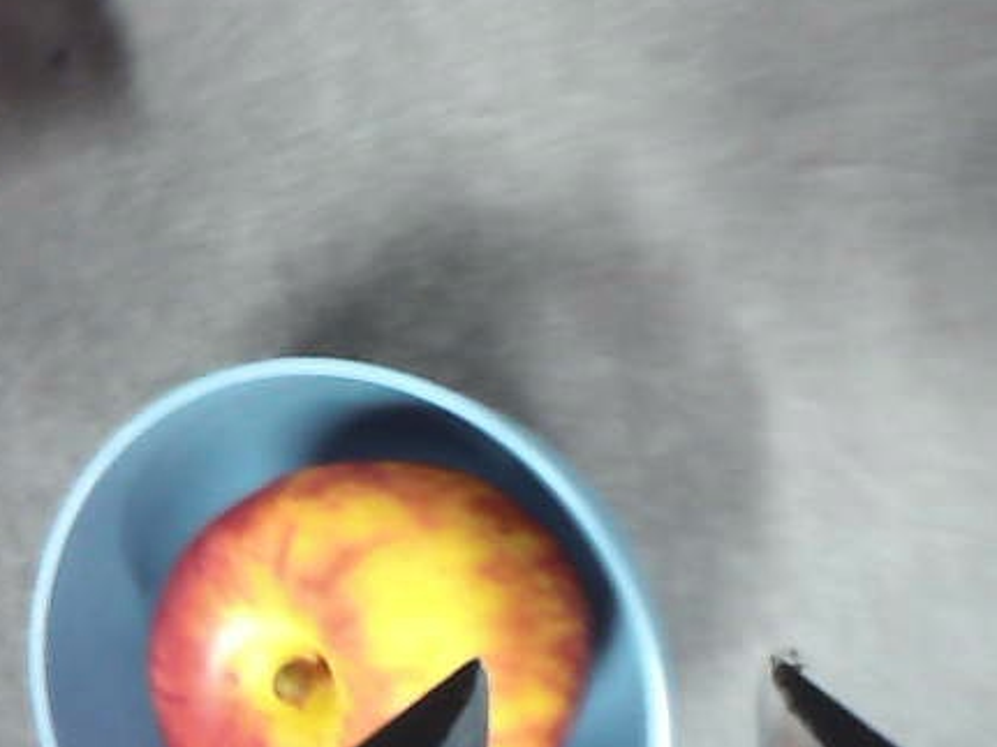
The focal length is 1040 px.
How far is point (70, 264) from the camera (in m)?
0.245
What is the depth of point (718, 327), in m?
0.212
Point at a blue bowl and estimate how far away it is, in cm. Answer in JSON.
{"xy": [105, 512], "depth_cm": 19.1}
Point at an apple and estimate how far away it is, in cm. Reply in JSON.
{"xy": [357, 627], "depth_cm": 17.3}
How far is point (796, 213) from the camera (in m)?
0.205
